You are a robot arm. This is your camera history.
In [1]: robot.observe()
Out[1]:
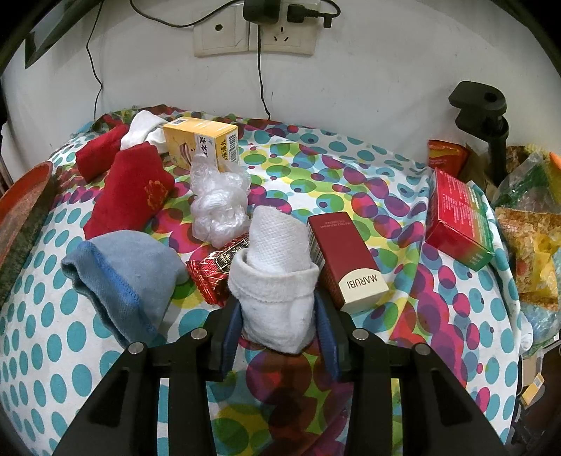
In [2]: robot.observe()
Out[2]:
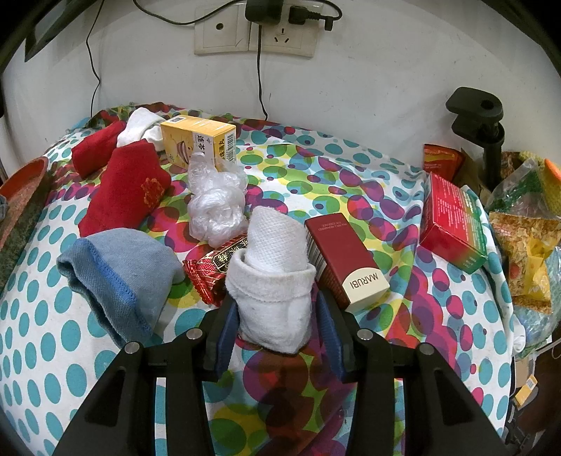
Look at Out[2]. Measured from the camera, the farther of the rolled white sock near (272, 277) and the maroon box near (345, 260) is the maroon box.
